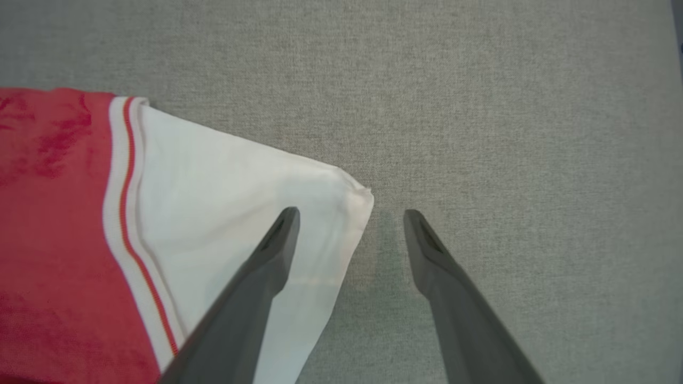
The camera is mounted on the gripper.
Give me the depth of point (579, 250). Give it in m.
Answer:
~0.154 metres
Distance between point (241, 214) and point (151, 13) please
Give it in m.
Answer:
~0.117 metres
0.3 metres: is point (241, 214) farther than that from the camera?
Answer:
no
